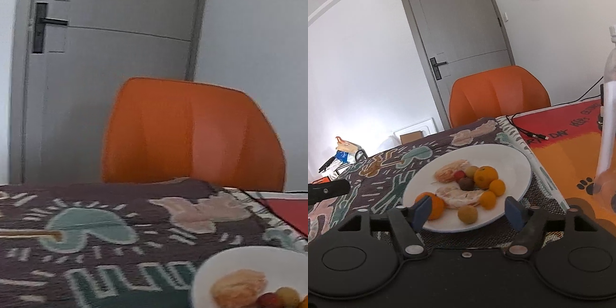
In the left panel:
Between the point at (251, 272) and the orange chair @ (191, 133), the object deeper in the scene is the orange chair @ (191, 133).
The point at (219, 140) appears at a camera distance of 0.924 m.
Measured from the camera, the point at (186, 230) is 0.464 m away.
